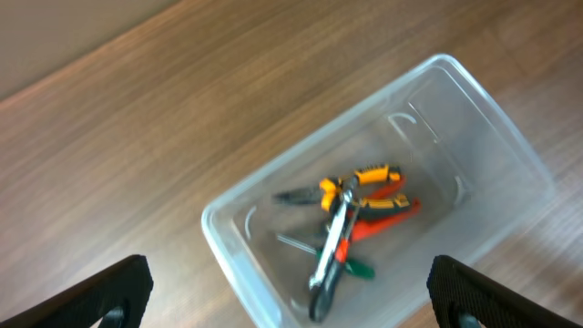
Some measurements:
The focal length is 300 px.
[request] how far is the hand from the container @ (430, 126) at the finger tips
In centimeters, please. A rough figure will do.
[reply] 37 cm.
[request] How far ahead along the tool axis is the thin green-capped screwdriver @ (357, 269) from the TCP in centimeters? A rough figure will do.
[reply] 19 cm.
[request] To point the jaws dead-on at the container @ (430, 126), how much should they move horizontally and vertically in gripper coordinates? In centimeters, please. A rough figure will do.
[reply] Right 19 cm / down 6 cm.
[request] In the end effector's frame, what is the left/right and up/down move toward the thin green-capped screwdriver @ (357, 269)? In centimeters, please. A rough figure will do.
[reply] Right 8 cm / down 19 cm.
